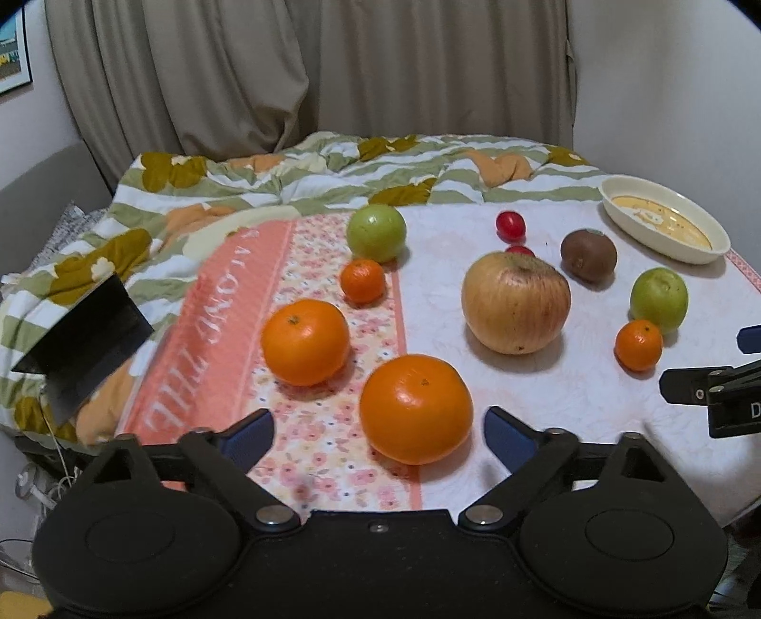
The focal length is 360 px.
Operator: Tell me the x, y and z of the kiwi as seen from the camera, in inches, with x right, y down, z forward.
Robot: (7.0, -2.5, 10.3)
